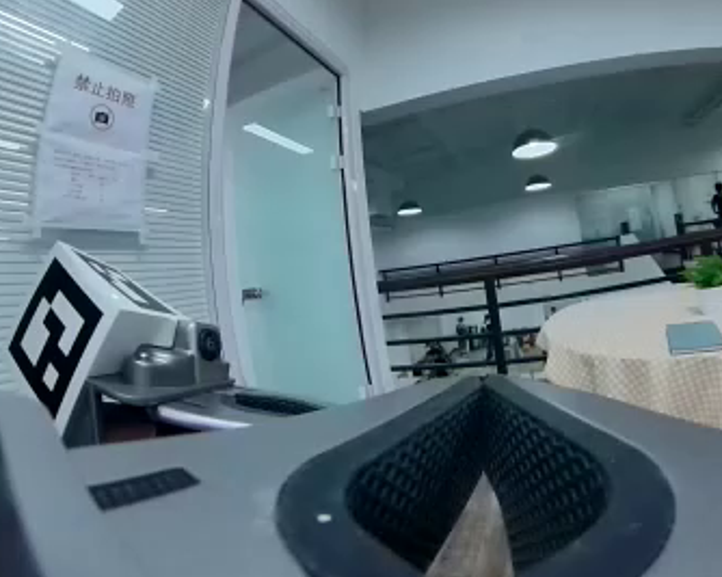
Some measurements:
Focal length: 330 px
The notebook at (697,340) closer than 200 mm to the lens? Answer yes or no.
No.
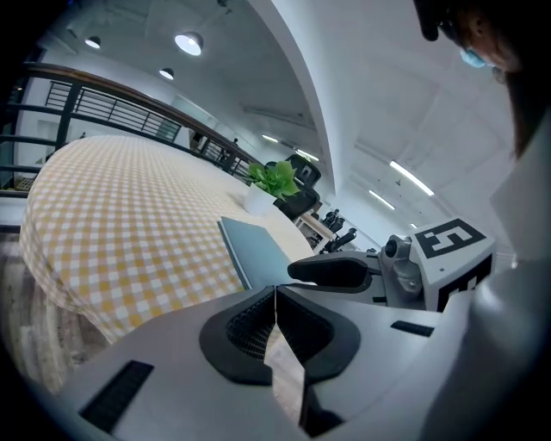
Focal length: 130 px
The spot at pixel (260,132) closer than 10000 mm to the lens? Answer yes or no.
Yes.
